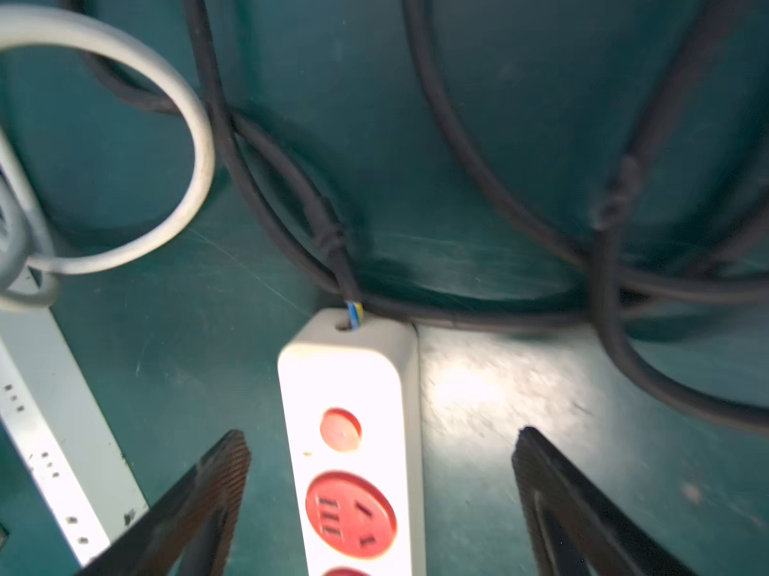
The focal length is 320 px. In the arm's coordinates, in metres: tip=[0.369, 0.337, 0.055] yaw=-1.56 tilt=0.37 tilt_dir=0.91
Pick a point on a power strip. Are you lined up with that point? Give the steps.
Power strip: at (350, 375)
Where the gripper would land: (386, 427)
Gap right in the image: about -0.013 m
Gap up in the image: about 0.016 m
Image right, in the arm's axes = (cos(yaw), sin(yaw)) = (cos(-1.56), sin(-1.56)) = (0.011, -1.000)
Image up, in the arm's axes = (-sin(yaw), cos(yaw)) = (1.000, 0.011)
Move = gap right * image right + gap up * image up = -0.013 * (0.011, -1.000) + 0.016 * (1.000, 0.011) = (0.016, 0.013) m
Target = tip + move = (0.369, 0.337) + (0.016, 0.013) = (0.385, 0.350) m
Distance to move = sqrt(0.016^2 + 0.013^2) = 0.021 m
Lined up (within 0.02 m)? 0.021 >= 0.02, so no
